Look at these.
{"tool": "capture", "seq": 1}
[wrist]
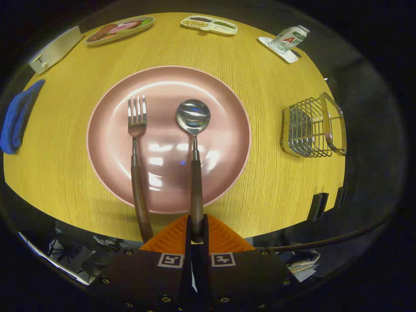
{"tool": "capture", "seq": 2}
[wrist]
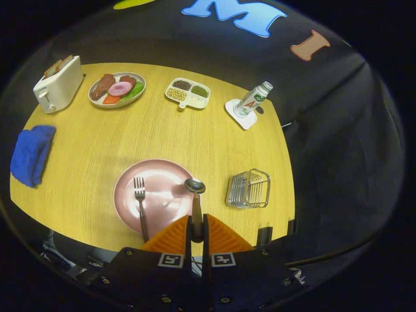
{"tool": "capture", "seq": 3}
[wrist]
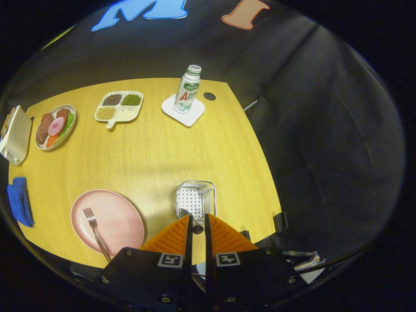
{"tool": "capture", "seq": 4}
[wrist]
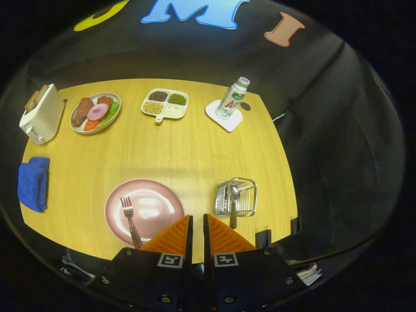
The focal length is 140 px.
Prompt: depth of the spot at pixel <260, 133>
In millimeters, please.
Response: 581 millimetres

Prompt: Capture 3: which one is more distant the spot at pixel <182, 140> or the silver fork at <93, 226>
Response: the spot at pixel <182, 140>

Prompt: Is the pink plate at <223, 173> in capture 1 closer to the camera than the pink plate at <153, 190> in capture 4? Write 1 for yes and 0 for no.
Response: 1

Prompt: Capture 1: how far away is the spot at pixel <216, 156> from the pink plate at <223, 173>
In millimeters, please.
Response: 28 millimetres

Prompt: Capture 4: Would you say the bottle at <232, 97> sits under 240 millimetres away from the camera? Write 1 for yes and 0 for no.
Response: 0

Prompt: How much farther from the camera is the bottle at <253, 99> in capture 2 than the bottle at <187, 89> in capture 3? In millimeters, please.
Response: 86 millimetres

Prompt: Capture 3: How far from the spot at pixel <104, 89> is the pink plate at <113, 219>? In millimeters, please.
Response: 600 millimetres

